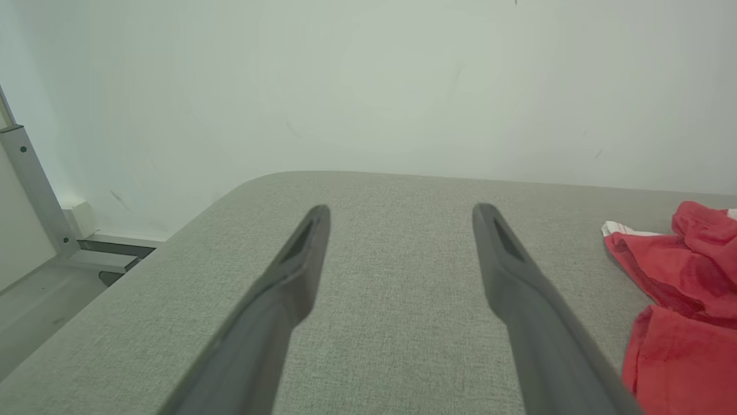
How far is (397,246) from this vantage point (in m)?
0.349

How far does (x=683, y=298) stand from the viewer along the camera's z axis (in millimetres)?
242

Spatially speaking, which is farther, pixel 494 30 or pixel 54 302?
pixel 54 302

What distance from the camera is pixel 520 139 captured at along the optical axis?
62.2 cm

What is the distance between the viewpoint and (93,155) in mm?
834

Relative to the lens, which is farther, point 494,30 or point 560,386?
point 494,30

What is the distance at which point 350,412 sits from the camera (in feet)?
0.714

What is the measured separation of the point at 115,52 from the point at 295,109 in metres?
0.386

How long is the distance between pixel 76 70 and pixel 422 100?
729mm

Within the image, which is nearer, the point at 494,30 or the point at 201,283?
the point at 201,283

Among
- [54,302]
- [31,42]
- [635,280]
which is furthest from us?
[54,302]

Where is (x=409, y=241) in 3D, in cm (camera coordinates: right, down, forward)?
(4.2, 3.4, 35.6)

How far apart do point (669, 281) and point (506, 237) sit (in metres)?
0.273

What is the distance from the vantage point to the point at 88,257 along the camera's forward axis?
34.72 inches

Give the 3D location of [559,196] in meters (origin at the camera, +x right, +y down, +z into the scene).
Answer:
(0.247, -0.015, 0.432)

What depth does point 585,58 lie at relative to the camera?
54.5 centimetres

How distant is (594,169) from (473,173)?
0.730ft

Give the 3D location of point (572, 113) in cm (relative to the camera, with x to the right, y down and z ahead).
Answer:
(36.0, -16.7, 58.5)

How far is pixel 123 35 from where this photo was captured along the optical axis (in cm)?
69.6

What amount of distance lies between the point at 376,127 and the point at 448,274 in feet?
1.386

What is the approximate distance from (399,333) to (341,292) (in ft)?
0.212

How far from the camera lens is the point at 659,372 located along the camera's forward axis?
0.688ft

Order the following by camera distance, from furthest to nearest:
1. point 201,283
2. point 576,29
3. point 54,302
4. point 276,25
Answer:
point 54,302 → point 276,25 → point 576,29 → point 201,283
